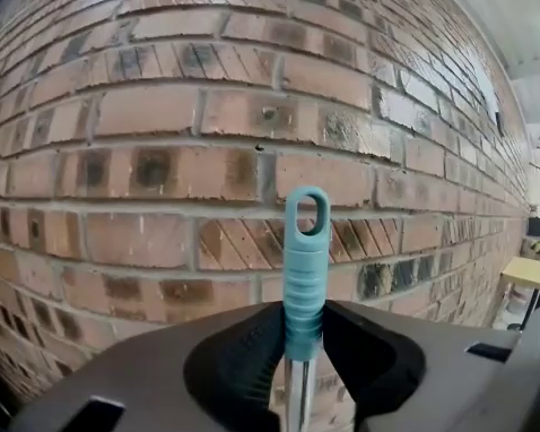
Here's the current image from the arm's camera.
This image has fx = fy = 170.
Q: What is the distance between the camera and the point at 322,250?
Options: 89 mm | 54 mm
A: 89 mm
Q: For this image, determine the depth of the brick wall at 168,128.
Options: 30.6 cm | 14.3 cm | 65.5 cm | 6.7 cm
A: 14.3 cm
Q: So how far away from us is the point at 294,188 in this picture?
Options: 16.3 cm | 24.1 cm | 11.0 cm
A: 16.3 cm
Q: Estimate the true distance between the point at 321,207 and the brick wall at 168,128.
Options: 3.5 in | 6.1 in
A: 6.1 in
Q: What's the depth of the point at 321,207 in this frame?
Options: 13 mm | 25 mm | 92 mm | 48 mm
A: 92 mm
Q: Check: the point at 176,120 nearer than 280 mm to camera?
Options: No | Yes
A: Yes
